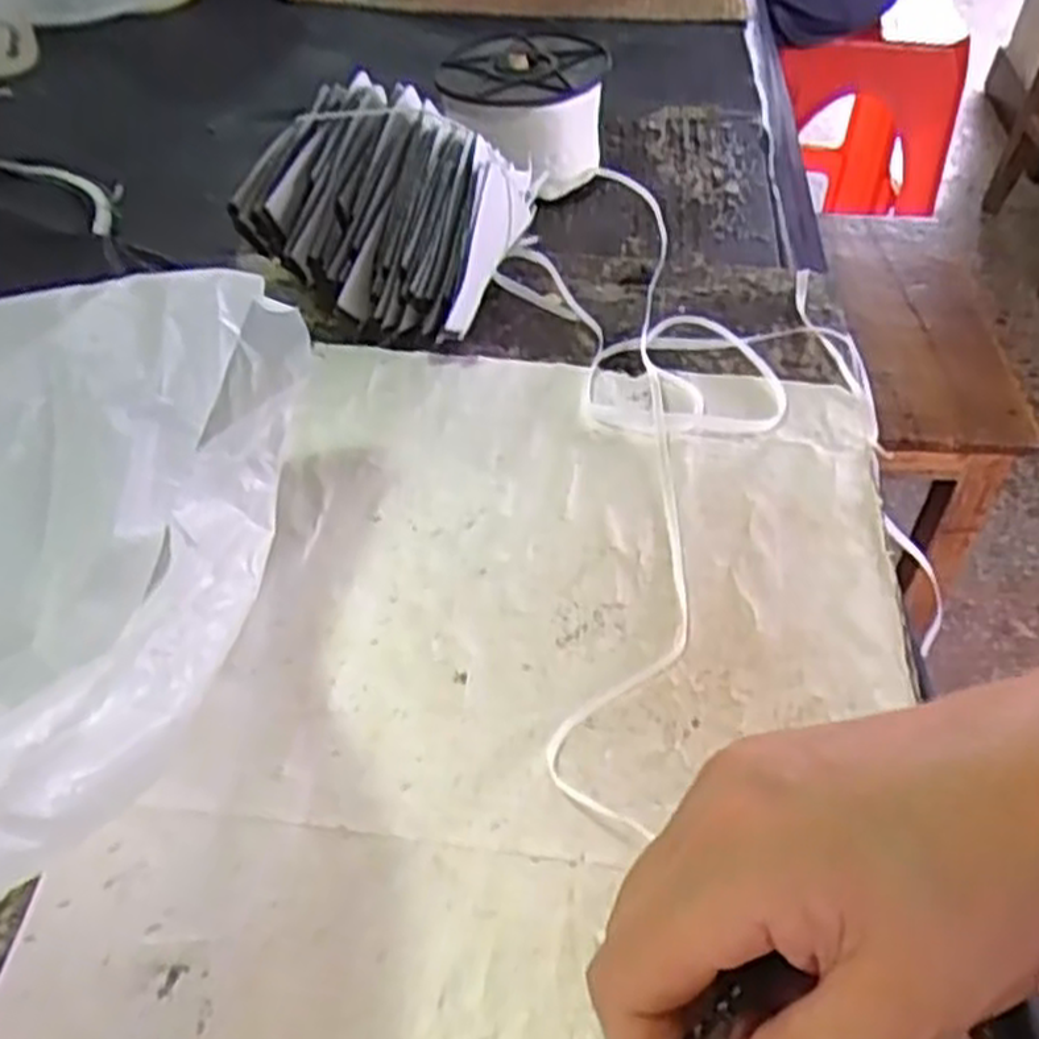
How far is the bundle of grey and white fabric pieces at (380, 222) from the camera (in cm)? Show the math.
Edge pixels: (262, 152), (479, 309)
True size ≈ 12.0 cm
Size in the image = √((479 - 262)² + (309 - 152)²) = 268 px
Focal length ≈ 1000 px
Depth = focal length × true size / size in the image = 1000 × 12.0 / 268 = 44.8 cm
